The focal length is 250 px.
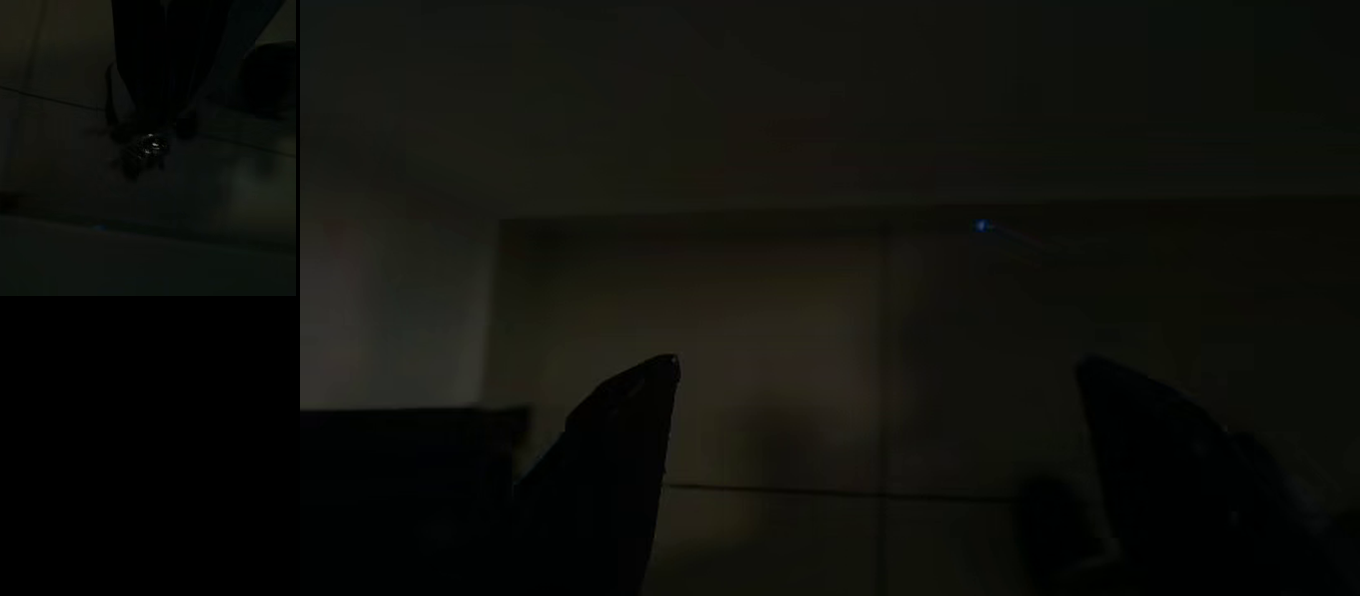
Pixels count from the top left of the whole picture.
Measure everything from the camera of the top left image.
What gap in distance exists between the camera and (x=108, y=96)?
1.977ft

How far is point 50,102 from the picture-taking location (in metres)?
0.583

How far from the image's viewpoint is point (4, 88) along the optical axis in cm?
56.9

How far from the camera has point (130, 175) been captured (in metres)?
0.601

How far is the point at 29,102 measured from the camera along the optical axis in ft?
1.888

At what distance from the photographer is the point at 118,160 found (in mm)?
600

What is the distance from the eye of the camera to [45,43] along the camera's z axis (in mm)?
595

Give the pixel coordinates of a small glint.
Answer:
[150,143]
